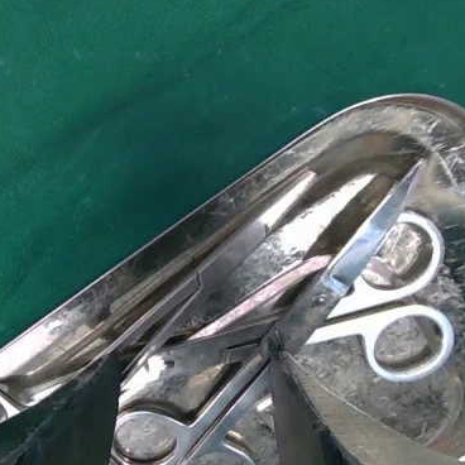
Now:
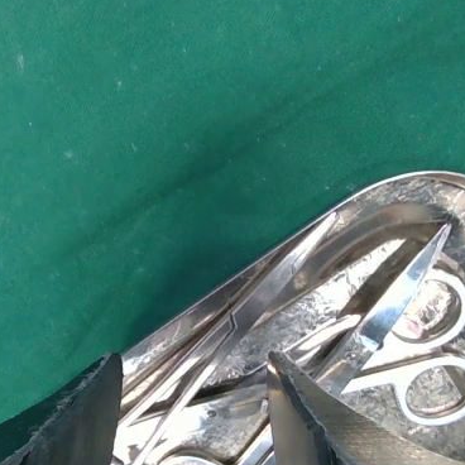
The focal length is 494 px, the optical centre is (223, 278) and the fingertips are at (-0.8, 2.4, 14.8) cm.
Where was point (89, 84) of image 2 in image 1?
out of view
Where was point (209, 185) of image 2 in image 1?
[164, 103]
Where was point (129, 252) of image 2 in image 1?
[74, 179]
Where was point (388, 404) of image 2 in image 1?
[354, 351]
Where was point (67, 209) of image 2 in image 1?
[0, 127]
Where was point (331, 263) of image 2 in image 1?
[299, 200]
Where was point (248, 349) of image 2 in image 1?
[208, 294]
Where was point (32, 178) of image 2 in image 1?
out of view
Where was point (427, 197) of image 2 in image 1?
[401, 127]
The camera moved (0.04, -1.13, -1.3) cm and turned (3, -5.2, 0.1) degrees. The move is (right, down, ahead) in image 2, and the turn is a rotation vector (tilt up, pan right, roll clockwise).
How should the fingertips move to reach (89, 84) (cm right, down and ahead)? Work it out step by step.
Same point in image 1: out of view, so can't triangulate
Depth by eye ≈ 13.0 cm
Right of the camera = (x - centre x) · depth / focal length = (89 - 223) · 13.0 / 494 = -3.5 cm
Down from the camera = (y - centre y) · depth / focal length = (84 - 278) · 13.0 / 494 = -5.1 cm
From the fingertips = (right, down, depth) - fingertips = (-3.5, -5.1, 13.0) - (-0.8, 2.4, 14.8) = (-2.7, -7.5, -1.8) cm
Between the fingers? no
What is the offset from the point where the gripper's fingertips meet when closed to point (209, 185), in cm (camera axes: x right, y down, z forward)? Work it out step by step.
Same point in image 1: (164, 103)
Lens distortion: small
Corrected for the turn = (164, 103) rotated by (-3, 5.2, -0.1) degrees = (209, 133)
Parallax in y = 133 - 185 = -52 px
Pixels from centre = 133 - 278 = -145 px
Depth = (focal length · move down - pixels from centre · move ahead) / parallax = (494 · (-1.13) - (-145) · (-1.3)) / (-52) = (-558.22 - 188.5) / (-52) = -746.72 / (-52) = 14.4 cm
Right of the camera = (x - centre x) · depth / focal length = (209 - 223) · 14.4 / 494 = -0.4 cm
Down from the camera = (y - centre y) · depth / focal length = (185 - 278) · 14.4 / 494 = -2.7 cm
From the fingertips = (right, down, depth) - fingertips = (-0.4, -2.7, 14.4) - (-0.8, 2.4, 14.8) = (0.4, -5.1, -0.4) cm
Between the fingers? no
